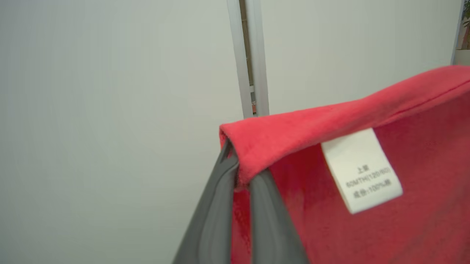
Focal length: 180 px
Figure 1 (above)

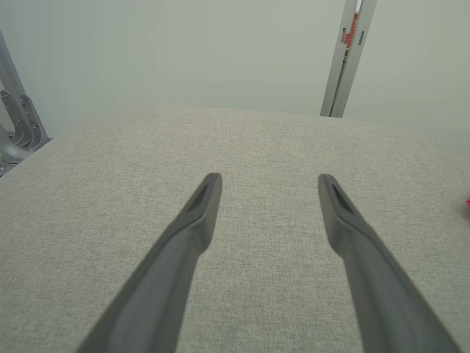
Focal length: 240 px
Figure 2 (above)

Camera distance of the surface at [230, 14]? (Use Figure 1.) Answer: Roughly 43.1 cm.
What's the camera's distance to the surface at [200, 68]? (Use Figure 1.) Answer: Roughly 44.3 cm.
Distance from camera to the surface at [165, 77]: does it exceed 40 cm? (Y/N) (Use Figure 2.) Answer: Y.
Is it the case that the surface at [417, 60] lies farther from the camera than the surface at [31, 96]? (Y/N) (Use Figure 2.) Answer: N.
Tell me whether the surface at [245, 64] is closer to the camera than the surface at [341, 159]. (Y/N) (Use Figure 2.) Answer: N.
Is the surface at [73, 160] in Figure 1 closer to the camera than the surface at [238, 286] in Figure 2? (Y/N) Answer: N.
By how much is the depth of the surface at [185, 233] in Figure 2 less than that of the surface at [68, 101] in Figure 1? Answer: 30.0 cm.
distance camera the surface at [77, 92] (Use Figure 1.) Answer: Roughly 37.6 cm.
